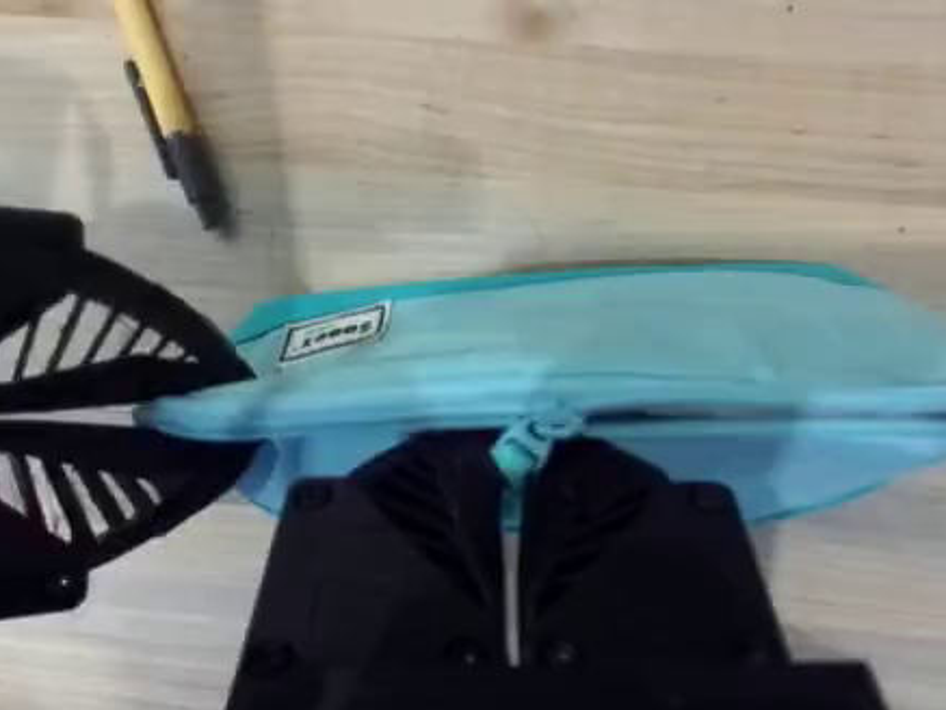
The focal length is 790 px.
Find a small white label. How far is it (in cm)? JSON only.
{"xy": [314, 336], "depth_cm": 23.5}
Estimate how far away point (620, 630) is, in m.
0.130
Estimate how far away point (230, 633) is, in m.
0.292
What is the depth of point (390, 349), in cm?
21.2
